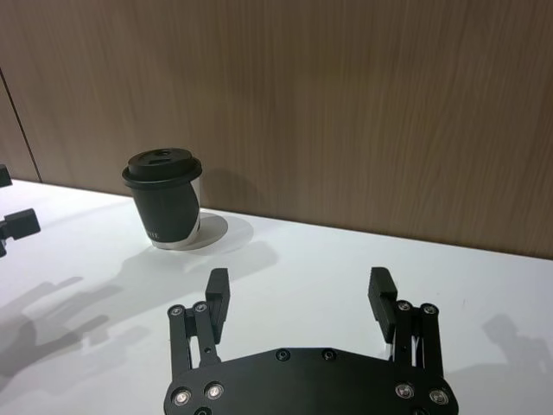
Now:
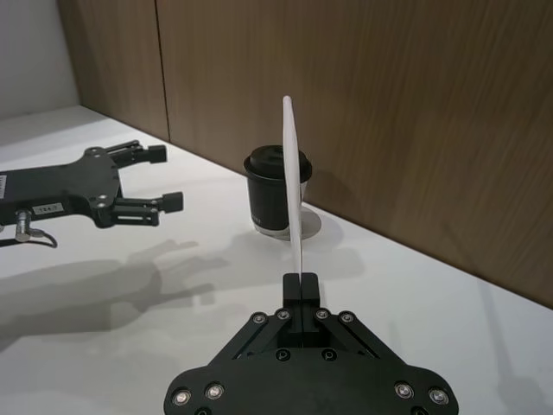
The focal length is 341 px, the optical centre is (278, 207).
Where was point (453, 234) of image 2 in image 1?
[357, 200]
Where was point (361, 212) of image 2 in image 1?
[265, 203]
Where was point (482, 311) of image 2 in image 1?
[402, 264]
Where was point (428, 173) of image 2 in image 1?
[317, 144]
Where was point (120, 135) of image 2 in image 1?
out of view
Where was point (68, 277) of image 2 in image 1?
out of view
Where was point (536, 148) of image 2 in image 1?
[403, 94]
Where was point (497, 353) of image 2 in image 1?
[424, 298]
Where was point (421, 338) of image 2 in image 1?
[350, 306]
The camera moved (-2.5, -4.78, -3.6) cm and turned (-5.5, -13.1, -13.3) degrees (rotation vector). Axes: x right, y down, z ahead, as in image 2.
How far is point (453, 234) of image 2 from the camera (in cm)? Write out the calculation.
Match in image 1: (357, 200)
Lens distortion: small
Corrected for the turn = (357, 200) rotated by (5.5, 13.1, 13.3) degrees = (449, 195)
Disparity in y = 195 - 234 = -39 px
Pixels from centre = 195 - 207 = -12 px
Depth = (focal length × move down - pixels from centre × move ahead) / disparity = (341 × (-4.78) - (-12) × (-3.6)) / (-39) = (-1629.98 - 43.2) / (-39) = -1673.18 / (-39) = 42.9 cm
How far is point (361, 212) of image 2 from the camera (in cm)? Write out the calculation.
Match in image 1: (265, 203)
Lens distortion: small
Corrected for the turn = (265, 203) rotated by (5.5, 13.1, 13.3) degrees = (348, 176)
Disparity in y = 176 - 212 = -36 px
Pixels from centre = 176 - 207 = -31 px
Depth = (focal length × move down - pixels from centre × move ahead) / disparity = (341 × (-4.78) - (-31) × (-3.6)) / (-36) = (-1629.98 - 111.6) / (-36) = -1741.58 / (-36) = 48.4 cm
